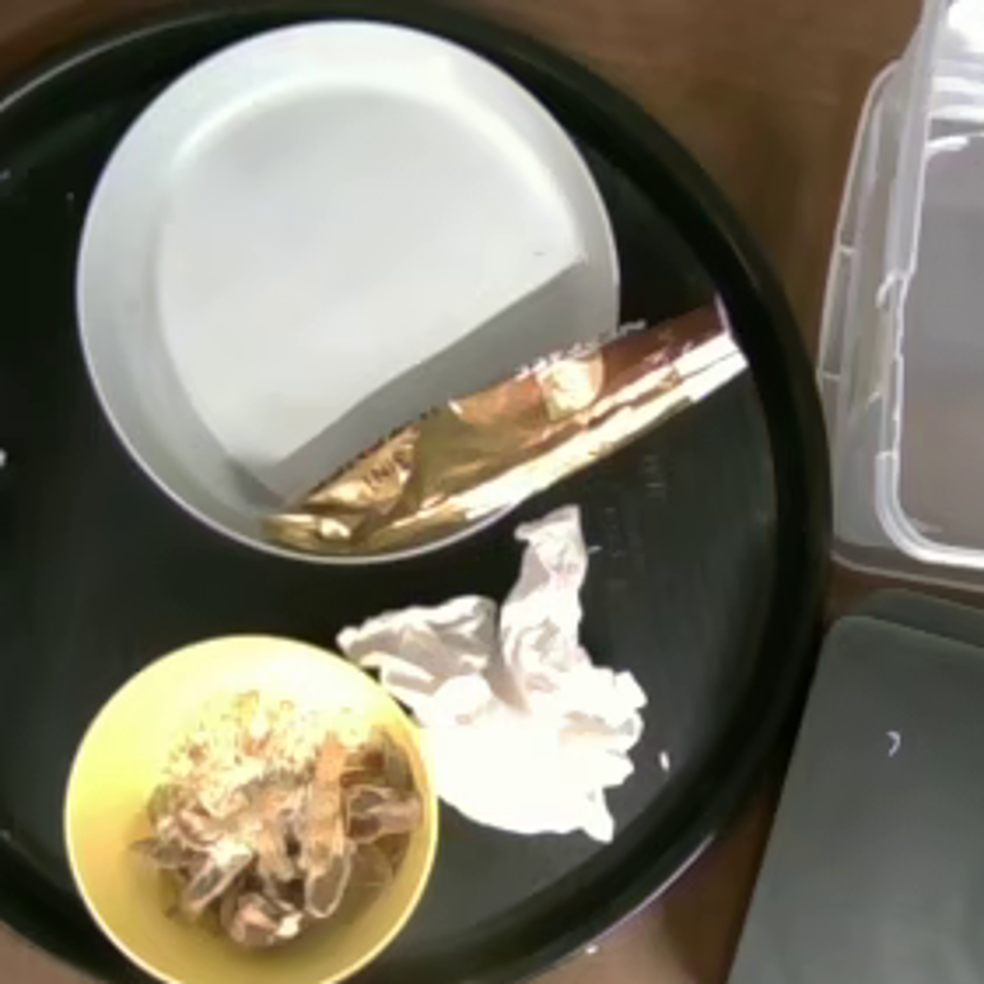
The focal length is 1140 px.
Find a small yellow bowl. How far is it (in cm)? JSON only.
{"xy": [243, 663], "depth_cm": 38.0}
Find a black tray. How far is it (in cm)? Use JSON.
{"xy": [1, 583], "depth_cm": 41.0}
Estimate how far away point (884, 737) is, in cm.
42.5
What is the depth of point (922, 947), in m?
0.43
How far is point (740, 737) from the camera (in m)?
0.42
